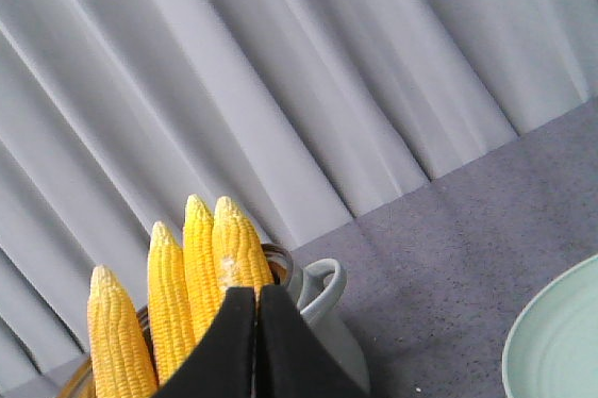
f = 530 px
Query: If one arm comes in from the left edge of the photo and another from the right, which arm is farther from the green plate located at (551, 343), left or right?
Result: left
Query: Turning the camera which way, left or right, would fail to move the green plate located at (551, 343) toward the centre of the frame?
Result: left
